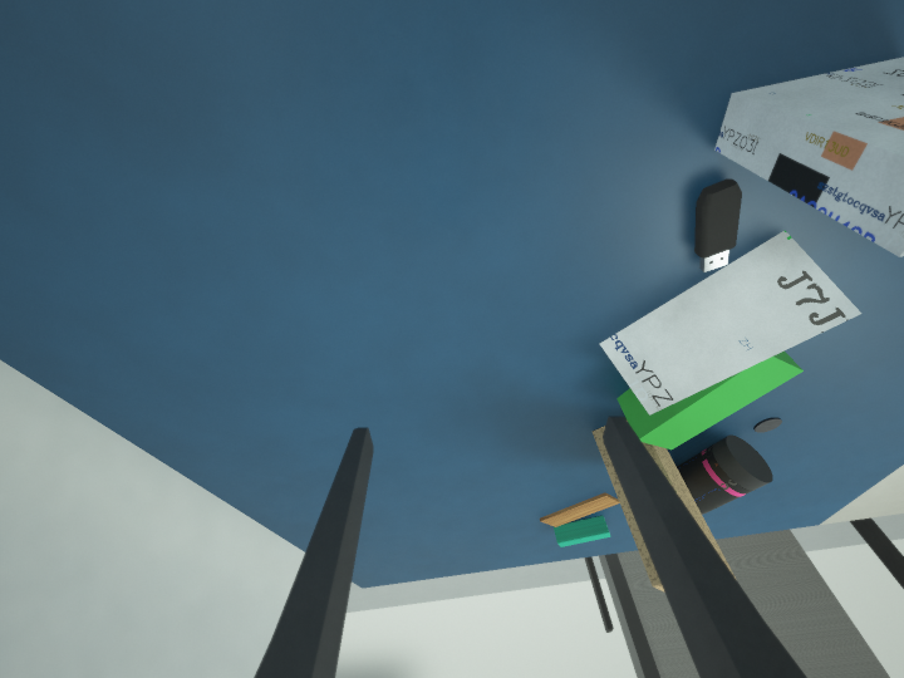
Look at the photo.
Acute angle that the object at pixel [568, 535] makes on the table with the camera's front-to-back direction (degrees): 70°
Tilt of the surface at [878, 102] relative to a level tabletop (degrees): 90°
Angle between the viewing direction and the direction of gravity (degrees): 44°
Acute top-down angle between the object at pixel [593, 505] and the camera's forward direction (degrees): 50°
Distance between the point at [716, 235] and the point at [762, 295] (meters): 0.050 metres
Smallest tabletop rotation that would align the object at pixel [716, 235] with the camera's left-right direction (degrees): 66°
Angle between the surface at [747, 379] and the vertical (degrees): 90°
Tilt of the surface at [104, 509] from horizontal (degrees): 90°
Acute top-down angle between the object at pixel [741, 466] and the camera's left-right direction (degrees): 67°
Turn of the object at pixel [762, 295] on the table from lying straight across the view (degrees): 45°
